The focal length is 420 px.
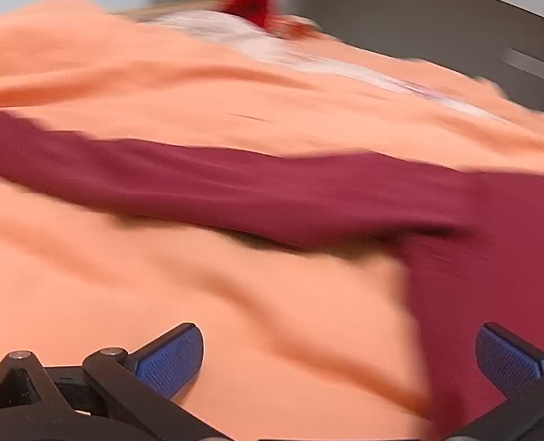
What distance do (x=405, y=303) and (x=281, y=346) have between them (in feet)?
0.275

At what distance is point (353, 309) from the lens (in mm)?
213

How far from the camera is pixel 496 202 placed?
0.331m

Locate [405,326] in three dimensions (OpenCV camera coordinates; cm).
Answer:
(6.9, 5.6, 20.8)

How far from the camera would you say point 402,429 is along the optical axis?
15.2 centimetres

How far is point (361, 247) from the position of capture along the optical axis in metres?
0.271

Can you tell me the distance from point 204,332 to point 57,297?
0.071 m

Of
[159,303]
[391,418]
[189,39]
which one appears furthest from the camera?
[189,39]

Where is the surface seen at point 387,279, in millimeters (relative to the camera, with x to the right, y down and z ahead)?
(69, 36, 247)

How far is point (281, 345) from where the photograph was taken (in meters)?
0.182

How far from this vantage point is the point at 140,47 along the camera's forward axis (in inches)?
18.93

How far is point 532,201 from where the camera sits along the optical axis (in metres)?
0.334

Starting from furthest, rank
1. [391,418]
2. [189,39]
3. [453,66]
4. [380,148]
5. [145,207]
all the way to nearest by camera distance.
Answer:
[453,66], [189,39], [380,148], [145,207], [391,418]

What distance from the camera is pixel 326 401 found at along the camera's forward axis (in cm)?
15.8

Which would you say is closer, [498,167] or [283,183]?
[283,183]

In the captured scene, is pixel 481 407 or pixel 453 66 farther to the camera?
pixel 453 66

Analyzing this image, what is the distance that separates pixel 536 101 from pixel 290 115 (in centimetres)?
200.7

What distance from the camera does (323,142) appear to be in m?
0.382

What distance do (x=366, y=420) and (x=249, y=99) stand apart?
34.8 cm

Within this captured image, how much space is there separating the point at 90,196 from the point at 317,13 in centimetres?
215.5

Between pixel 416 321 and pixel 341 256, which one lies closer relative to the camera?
pixel 416 321

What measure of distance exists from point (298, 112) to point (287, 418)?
1.084 ft

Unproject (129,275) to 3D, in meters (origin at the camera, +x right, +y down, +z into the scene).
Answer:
(-0.073, 0.027, 0.205)
